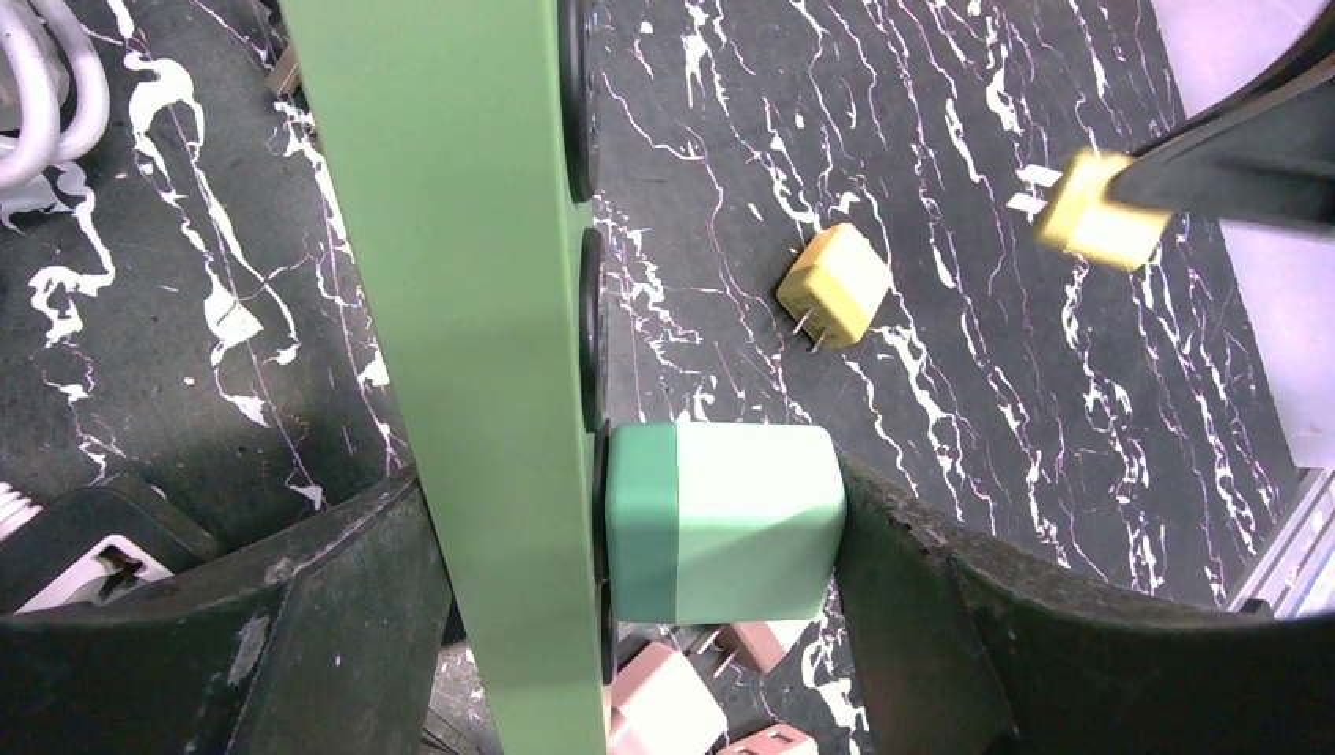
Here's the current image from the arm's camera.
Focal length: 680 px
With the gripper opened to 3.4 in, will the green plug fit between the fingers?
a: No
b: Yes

b: Yes

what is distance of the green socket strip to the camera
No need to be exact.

4 in

